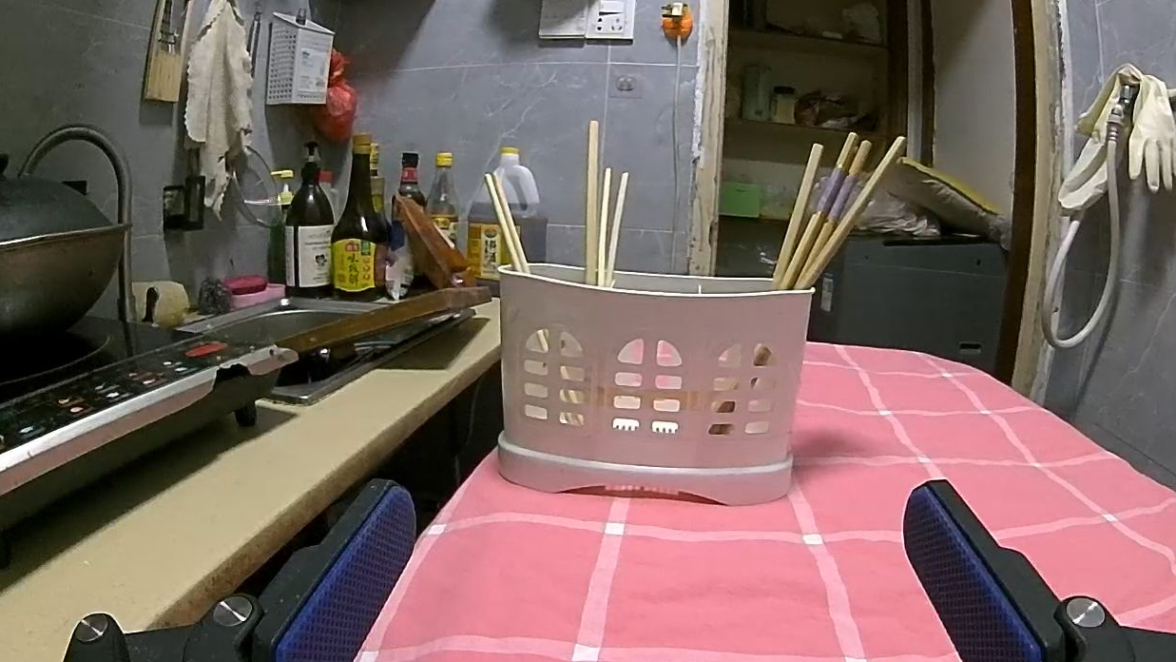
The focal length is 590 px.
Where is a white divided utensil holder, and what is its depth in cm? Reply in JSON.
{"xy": [647, 383], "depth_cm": 31.9}
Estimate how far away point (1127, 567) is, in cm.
22.1
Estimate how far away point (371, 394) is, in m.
0.45
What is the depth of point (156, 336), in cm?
34.7
